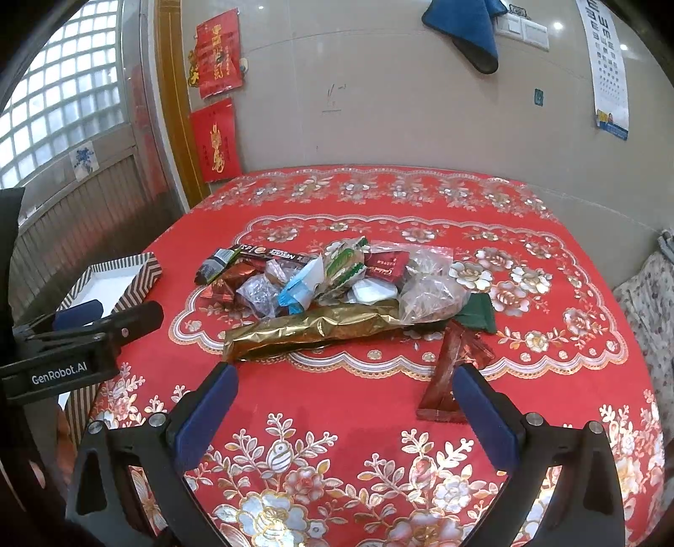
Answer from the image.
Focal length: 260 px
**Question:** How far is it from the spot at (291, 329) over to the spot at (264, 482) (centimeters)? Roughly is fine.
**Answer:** Around 13 cm.

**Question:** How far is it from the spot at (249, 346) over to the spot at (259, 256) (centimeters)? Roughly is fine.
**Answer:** Around 16 cm.

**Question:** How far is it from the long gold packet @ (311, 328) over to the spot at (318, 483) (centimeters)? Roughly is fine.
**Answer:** Around 13 cm.

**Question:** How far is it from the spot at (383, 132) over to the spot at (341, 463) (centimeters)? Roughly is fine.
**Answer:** Around 69 cm.

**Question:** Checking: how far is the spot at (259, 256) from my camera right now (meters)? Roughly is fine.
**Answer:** That's 0.33 m.

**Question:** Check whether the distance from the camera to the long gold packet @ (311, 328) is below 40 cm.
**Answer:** Yes.

